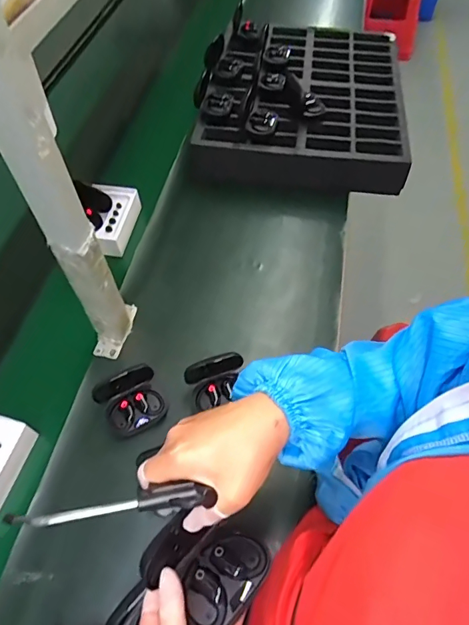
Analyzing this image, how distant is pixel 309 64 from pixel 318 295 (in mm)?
593

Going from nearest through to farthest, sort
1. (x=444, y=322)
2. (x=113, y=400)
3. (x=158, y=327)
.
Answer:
1. (x=444, y=322)
2. (x=113, y=400)
3. (x=158, y=327)

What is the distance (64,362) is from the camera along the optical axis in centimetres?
83.8

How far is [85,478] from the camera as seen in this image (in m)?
0.57

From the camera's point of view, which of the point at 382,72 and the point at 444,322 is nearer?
the point at 444,322

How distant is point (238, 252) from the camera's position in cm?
81.9

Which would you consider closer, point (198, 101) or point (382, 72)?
point (198, 101)

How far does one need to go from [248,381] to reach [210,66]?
2.545 feet

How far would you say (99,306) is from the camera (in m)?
0.63

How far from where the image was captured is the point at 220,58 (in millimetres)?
1008

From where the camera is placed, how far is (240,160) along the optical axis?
87.2 centimetres

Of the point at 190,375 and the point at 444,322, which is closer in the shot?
the point at 444,322

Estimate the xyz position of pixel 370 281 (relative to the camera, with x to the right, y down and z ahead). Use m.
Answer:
(0.525, -0.122, 1.691)

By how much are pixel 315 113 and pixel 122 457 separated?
72.8 centimetres

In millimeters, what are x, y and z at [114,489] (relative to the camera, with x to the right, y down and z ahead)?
(-153, 227, 570)

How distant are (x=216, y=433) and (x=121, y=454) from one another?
1.058 feet

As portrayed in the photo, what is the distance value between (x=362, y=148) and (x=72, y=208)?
0.60m

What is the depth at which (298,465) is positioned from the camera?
0.35 m

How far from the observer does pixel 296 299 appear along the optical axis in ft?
2.58

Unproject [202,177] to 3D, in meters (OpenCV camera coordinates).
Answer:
(-0.061, -0.263, 0.858)

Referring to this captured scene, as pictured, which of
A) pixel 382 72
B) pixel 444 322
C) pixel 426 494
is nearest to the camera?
pixel 426 494

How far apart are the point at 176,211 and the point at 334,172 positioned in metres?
0.33

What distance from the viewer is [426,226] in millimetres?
1700
